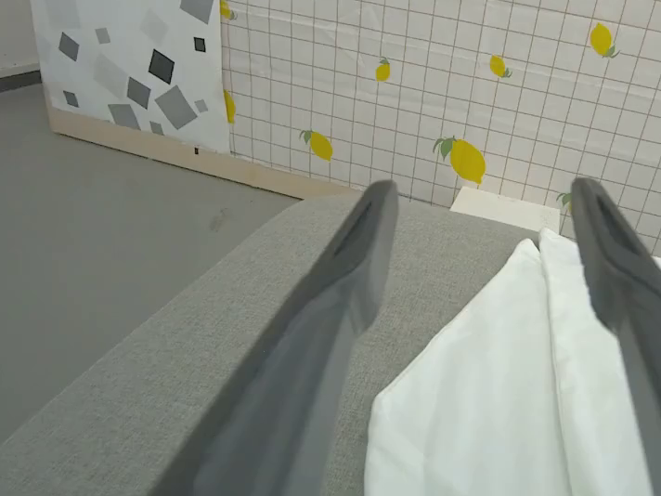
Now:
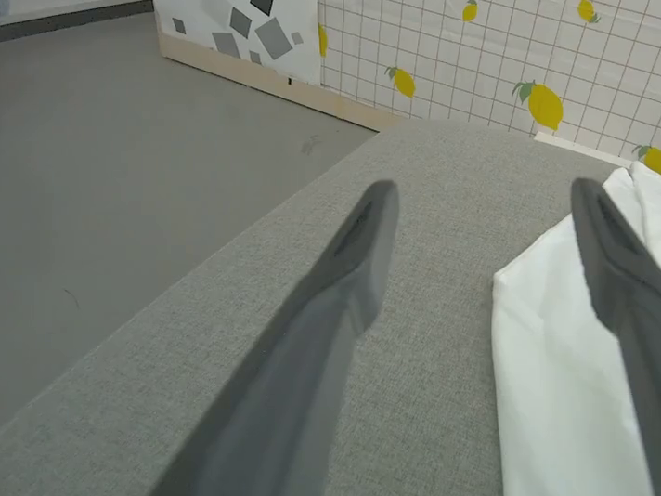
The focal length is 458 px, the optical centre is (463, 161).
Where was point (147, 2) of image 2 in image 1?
[33, 74]
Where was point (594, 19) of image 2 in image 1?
[506, 74]
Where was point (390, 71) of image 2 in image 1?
[305, 134]
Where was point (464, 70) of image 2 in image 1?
[382, 129]
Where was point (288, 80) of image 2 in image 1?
[194, 150]
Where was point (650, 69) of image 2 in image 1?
[564, 119]
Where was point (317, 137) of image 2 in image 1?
[228, 209]
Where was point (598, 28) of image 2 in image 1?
[511, 82]
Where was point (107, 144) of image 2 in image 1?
out of view
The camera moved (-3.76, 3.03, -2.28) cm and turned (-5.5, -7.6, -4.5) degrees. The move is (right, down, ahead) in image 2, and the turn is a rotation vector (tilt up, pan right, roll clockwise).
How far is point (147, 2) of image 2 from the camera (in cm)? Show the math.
Same point in image 1: (33, 74)
Lens distortion: too large to triangulate
Depth by eye ~ 166.2 cm
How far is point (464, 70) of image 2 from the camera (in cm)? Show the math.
Same point in image 1: (382, 129)
Lens distortion: small
Without the rotation = (382, 129) rotated by (5.5, 7.6, 4.5) degrees = (447, 81)
Parallax in x = 447 - 464 = -17 px
Pixels from centre = 447 - 463 = -16 px
Depth = (focal length * move right - pixels from centre * move ahead) / parallax = (458 * (-3.76) - (-16) * (-2.28)) / (-17) = (-1722.08 - 36.48) / (-17) = -1758.56 / (-17) = 103.4 cm
